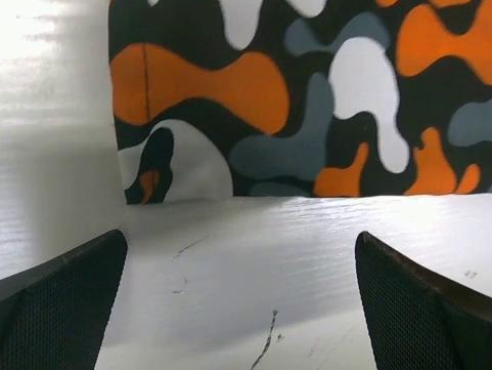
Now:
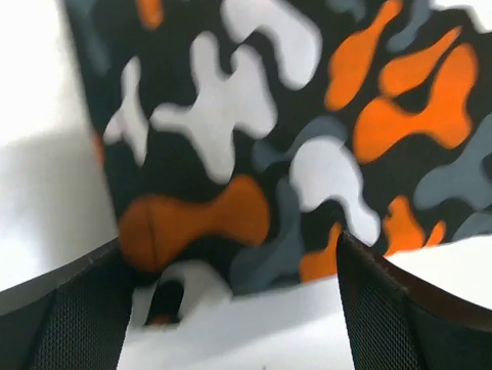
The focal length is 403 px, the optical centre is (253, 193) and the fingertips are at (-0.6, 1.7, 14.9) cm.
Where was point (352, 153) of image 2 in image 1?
[392, 63]
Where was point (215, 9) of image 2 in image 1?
out of view
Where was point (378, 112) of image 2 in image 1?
[422, 22]
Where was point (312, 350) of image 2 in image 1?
[325, 295]
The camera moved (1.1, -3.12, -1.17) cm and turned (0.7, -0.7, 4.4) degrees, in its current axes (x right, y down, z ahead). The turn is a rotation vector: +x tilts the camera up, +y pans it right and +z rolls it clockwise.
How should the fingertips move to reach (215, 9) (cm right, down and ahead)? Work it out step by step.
Same point in image 1: out of view, so can't triangulate
Estimated depth ~ 13.5 cm
Right of the camera = (x - centre x) * depth / focal length = (215 - 253) * 13.5 / 403 = -1.3 cm
Down from the camera = (y - centre y) * depth / focal length = (9 - 193) * 13.5 / 403 = -6.2 cm
From the fingertips = (right, down, depth) - fingertips = (-1.3, -6.2, 13.5) - (-0.6, 1.7, 14.9) = (-0.7, -7.9, -1.4) cm
Is that point where the fingertips would close? no
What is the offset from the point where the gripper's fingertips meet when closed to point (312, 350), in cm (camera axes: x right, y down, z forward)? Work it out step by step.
Same point in image 1: (325, 295)
Lens distortion: small
Corrected for the turn = (325, 295) rotated by (-0.7, 0.7, -4.4) degrees = (338, 294)
Shift in y = 294 - 350 = -56 px
Pixels from centre = 294 - 193 = 101 px
Depth = (focal length * move down - pixels from centre * move ahead) / shift = (403 * (-3.12) - 101 * (-1.17)) / (-56) = (-1257.36 - (-118.17)) / (-56) = -1139.19 / (-56) = 20.3 cm
Right of the camera = (x - centre x) * depth / focal length = (312 - 253) * 20.3 / 403 = 3.0 cm
Down from the camera = (y - centre y) * depth / focal length = (350 - 193) * 20.3 / 403 = 7.9 cm
From the fingertips = (right, down, depth) - fingertips = (3.0, 7.9, 20.3) - (-0.6, 1.7, 14.9) = (3.6, 6.2, 5.4) cm
Is that point where the fingertips would close? no
